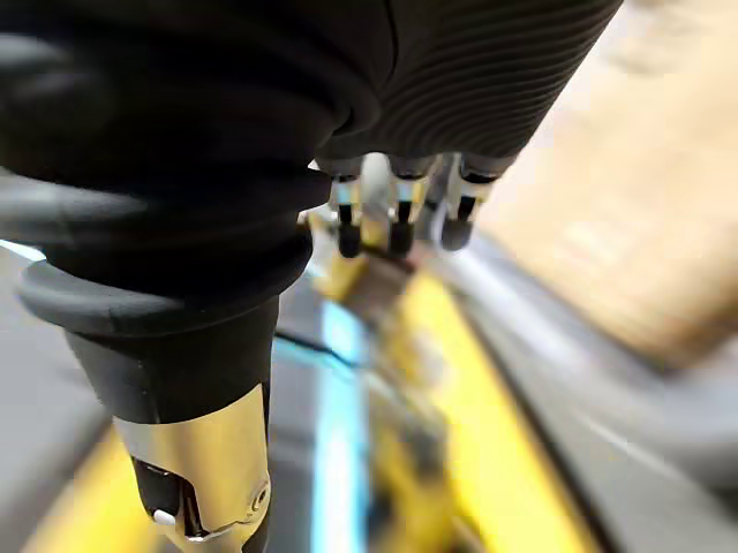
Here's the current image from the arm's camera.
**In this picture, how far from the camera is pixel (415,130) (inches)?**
3.2 in, roughly.

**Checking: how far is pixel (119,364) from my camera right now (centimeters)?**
Its depth is about 6.3 cm.

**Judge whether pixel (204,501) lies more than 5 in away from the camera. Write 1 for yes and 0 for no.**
0

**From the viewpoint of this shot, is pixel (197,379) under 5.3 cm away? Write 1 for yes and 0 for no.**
0

